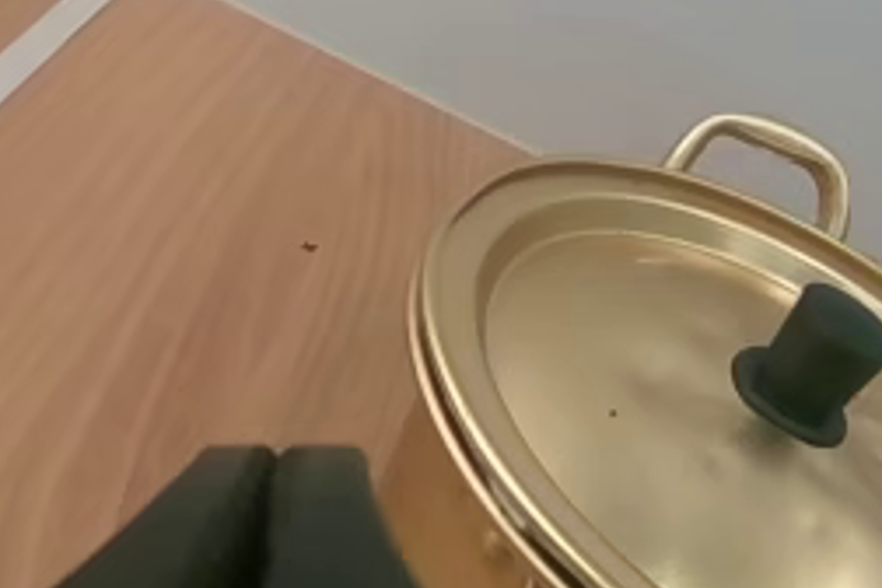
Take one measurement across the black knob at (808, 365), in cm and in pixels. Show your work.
Real size: about 3.0 cm
Edges: (773, 421), (853, 297)
Apparent size = sqrt((853 - 773)^2 + (421 - 297)^2) = 148 px
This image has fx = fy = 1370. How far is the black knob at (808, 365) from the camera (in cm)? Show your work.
Distance from the camera = focal length * real size / apparent size = 1370 * 3.0 / 148 = 27.8 cm
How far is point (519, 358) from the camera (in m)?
0.271
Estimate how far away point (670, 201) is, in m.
0.345
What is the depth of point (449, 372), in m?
0.256
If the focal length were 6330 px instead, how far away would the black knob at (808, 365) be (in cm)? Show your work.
Distance from the camera = focal length * real size / apparent size = 6330 * 3.0 / 148 = 128.3 cm
